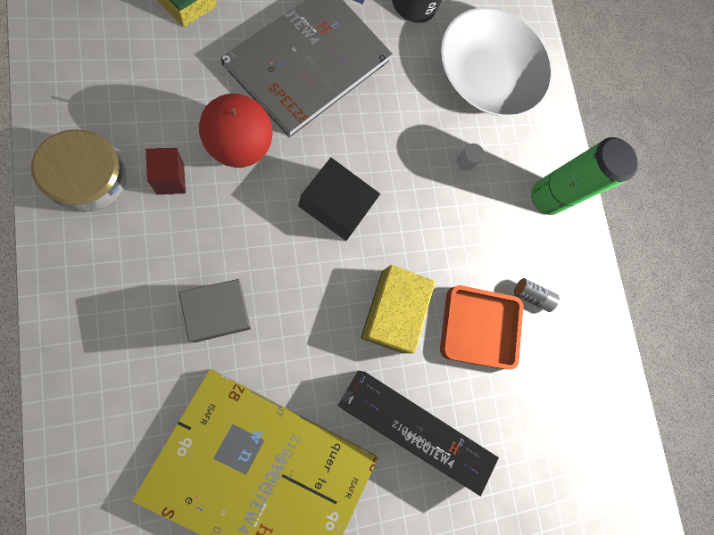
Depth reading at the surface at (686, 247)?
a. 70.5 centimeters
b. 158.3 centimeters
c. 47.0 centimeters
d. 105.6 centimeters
b.
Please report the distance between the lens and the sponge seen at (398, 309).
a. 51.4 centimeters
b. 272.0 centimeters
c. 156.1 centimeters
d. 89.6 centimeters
a.
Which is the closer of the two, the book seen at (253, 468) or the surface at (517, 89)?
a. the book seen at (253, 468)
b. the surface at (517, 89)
a.
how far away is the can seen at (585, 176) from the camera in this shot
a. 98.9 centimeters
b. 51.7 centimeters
b.
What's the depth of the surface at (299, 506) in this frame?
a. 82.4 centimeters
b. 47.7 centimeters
b.
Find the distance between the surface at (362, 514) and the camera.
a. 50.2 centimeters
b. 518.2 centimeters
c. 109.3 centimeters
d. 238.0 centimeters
a.
